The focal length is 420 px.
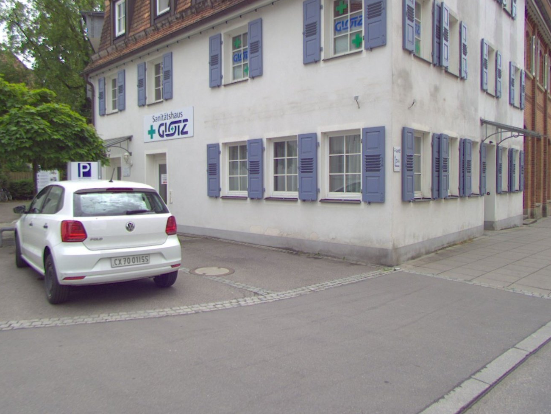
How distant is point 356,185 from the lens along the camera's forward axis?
8725 millimetres

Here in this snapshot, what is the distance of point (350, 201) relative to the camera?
8.27 metres

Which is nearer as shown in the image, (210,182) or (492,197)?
(210,182)

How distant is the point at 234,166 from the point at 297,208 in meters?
2.64

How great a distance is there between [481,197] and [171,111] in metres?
8.77

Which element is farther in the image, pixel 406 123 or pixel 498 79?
pixel 498 79

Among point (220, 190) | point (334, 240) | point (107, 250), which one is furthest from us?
point (220, 190)

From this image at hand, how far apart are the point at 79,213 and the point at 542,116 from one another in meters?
20.6

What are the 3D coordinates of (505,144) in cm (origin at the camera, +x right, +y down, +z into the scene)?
(706, -188, 1357)

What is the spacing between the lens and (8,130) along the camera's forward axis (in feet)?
26.9

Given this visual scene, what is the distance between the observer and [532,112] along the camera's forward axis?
17.7 m

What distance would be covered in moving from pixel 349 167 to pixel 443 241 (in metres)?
2.76

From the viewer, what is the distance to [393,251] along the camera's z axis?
25.5 ft

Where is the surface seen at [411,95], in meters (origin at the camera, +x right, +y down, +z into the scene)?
(2.57, -2.04, 8.17)

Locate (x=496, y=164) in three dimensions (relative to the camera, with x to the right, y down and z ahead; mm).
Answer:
(6411, -1194, 12838)

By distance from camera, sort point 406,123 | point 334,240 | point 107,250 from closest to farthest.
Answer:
point 107,250
point 406,123
point 334,240

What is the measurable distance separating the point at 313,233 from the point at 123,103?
832cm

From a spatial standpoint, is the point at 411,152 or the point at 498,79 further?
the point at 498,79

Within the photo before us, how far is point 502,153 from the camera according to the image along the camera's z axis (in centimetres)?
1282

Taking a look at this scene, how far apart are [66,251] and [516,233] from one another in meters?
11.4

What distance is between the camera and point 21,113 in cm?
834

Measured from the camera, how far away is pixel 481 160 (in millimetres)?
11562

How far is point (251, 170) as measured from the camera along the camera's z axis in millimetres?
9785
